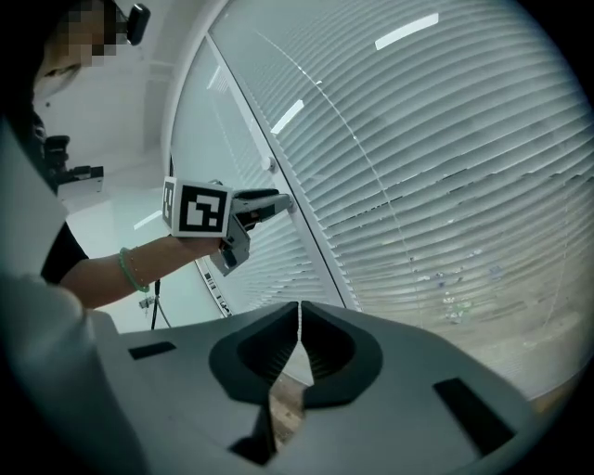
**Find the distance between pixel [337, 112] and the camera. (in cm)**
Roughly 20.2 centimetres.

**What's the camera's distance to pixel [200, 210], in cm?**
Depth: 14.8 centimetres.

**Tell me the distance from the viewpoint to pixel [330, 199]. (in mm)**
269 millimetres, roughly.

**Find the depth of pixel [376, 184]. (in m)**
It's 0.209 metres away.

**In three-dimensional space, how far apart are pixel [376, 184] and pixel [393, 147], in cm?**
It comes to 6.7 centimetres.

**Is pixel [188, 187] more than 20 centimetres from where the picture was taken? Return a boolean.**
False

